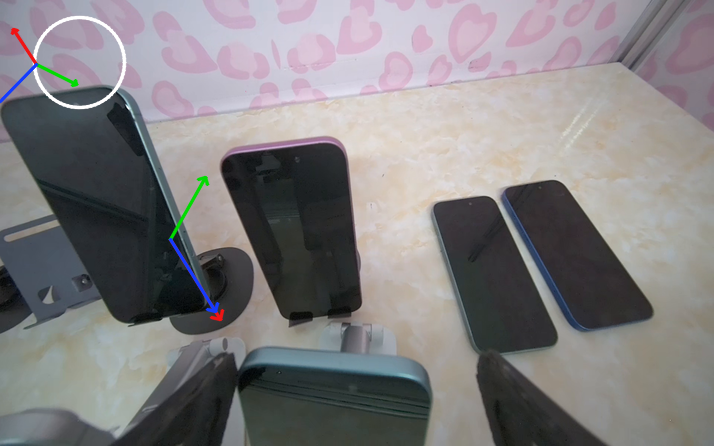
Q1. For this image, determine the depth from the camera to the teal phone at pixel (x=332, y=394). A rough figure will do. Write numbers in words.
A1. nine centimetres

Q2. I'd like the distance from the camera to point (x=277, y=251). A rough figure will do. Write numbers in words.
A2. seventeen centimetres

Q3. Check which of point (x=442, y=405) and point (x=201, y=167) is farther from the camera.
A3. point (x=201, y=167)

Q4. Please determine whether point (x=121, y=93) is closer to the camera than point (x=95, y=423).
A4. yes

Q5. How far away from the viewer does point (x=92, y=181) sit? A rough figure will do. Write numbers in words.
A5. fifteen centimetres

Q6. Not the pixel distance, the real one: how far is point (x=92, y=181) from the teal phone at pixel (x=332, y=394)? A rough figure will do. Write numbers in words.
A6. nineteen centimetres

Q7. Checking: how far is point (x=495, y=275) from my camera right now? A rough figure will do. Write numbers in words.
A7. twenty-three centimetres

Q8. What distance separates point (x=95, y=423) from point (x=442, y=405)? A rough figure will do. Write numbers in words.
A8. twenty-seven centimetres

